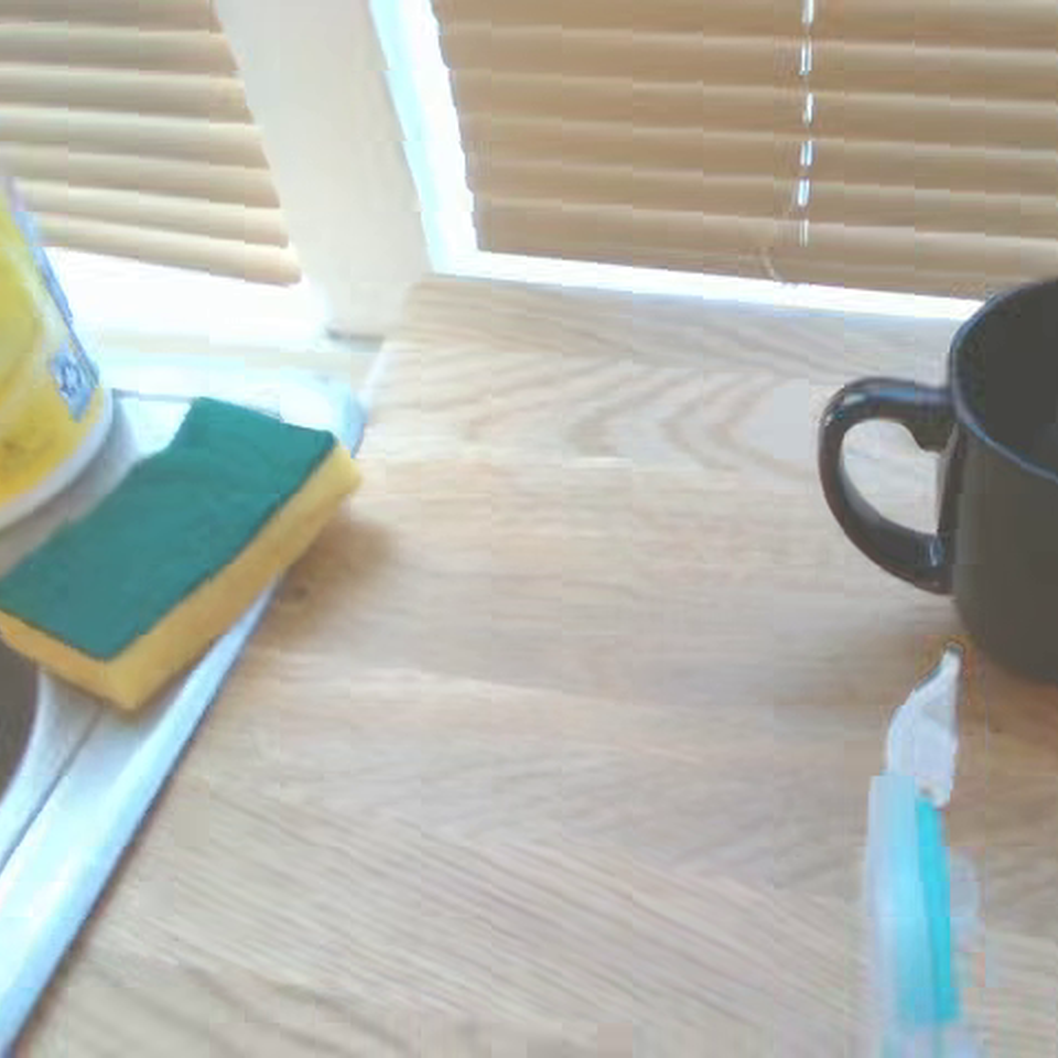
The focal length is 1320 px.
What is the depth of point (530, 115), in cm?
55.8
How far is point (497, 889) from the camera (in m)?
0.35
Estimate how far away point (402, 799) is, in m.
0.37
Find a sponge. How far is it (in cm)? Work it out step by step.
Position in the image: (126, 596)
Edges: (42, 665), (310, 430)
Apparent size = sqrt((310 - 42)^2 + (665 - 430)^2) = 356 px
Physical size ≈ 10.5 cm
Distance from the camera = focal length * physical size / apparent size = 1320 * 10.5 / 356 = 38.9 cm
